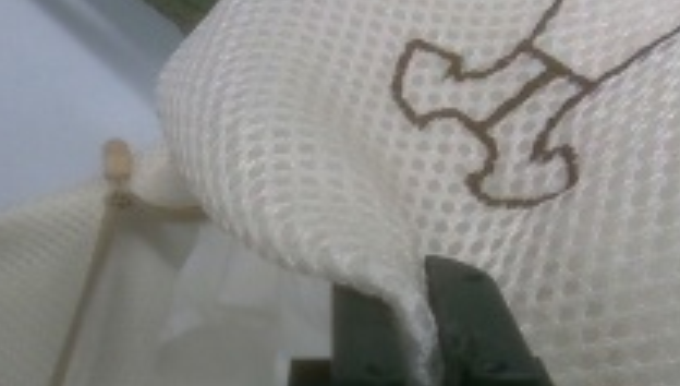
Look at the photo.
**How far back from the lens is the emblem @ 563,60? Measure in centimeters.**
14.7

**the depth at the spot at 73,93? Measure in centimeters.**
31.7

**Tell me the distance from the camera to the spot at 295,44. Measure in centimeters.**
14.0

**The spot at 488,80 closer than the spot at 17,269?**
Yep

